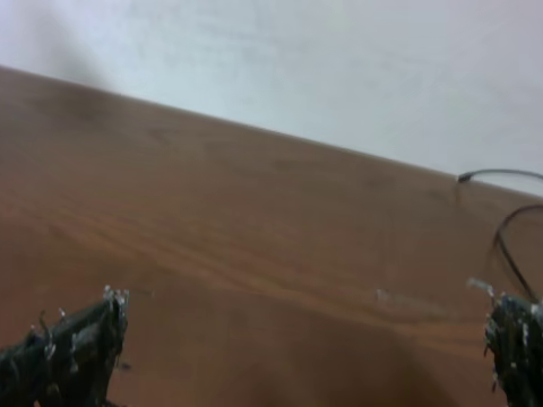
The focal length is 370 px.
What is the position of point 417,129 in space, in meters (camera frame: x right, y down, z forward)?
(0.225, -0.114, 0.547)

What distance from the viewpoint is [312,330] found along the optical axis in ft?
0.959

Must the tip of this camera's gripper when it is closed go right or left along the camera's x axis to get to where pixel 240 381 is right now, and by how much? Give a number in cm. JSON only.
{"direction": "left", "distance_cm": 2.8}

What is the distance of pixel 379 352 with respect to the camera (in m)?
0.281

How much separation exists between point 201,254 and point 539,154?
0.503 meters

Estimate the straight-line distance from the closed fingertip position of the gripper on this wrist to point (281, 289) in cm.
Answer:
23.4

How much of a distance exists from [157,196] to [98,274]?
12.6 centimetres

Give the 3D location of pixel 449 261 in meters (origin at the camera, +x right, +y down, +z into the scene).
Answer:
(0.192, 0.063, 0.382)

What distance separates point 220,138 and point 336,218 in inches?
9.50

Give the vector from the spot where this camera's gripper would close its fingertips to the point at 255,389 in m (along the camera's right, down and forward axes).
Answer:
(-0.018, 0.091, 0.154)

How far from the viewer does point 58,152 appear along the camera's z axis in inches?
18.94

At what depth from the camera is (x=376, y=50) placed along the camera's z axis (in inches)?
20.12

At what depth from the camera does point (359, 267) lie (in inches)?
14.20

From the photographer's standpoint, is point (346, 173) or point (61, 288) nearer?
point (61, 288)

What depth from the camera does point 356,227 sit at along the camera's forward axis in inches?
16.36

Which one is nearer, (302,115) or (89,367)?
(89,367)

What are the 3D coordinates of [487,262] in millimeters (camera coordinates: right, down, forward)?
(238, 66, 387)

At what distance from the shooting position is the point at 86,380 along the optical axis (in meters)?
0.086

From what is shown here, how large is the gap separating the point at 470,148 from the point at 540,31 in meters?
0.173

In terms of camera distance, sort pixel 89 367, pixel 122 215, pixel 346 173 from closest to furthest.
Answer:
1. pixel 89 367
2. pixel 122 215
3. pixel 346 173

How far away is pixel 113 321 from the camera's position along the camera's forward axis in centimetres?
9.3

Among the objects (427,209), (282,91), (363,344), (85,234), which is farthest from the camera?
(282,91)

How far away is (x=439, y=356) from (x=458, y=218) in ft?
0.751

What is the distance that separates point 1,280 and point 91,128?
299 millimetres

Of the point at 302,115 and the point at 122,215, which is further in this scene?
the point at 302,115

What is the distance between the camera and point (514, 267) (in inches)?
15.10

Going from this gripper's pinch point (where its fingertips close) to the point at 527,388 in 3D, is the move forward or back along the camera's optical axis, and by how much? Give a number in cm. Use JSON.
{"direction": "back", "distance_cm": 1.7}
